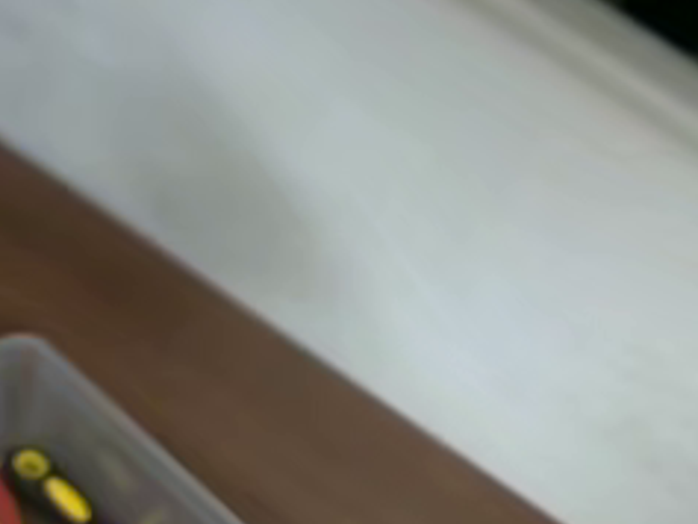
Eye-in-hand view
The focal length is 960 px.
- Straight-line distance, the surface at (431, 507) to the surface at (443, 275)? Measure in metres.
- 0.197 meters
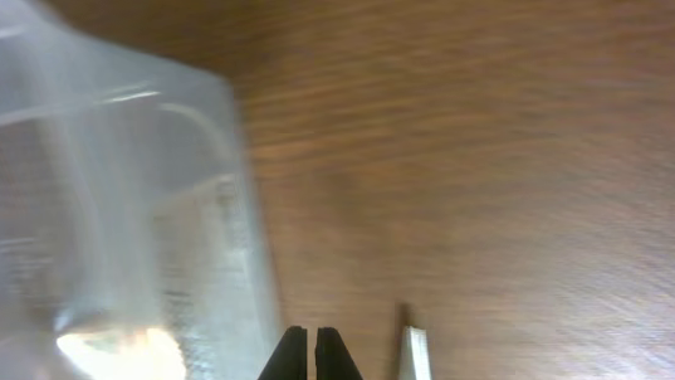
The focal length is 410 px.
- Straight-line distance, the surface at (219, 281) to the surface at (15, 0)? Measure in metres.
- 0.164 meters
